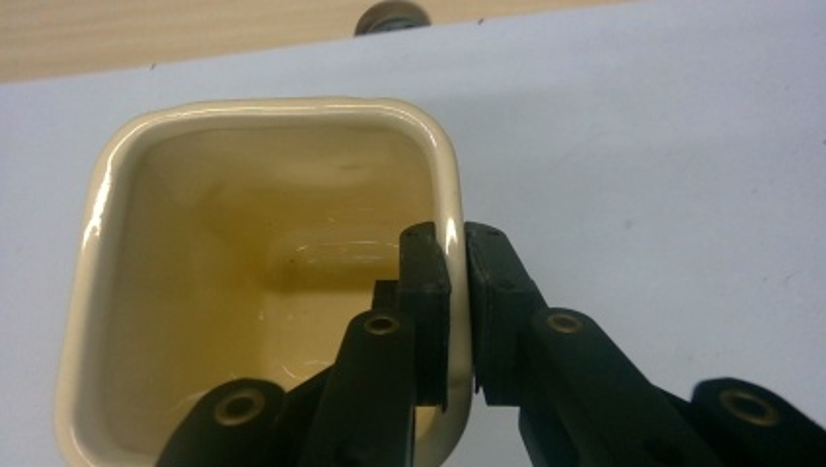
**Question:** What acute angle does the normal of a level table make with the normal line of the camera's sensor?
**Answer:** around 12°

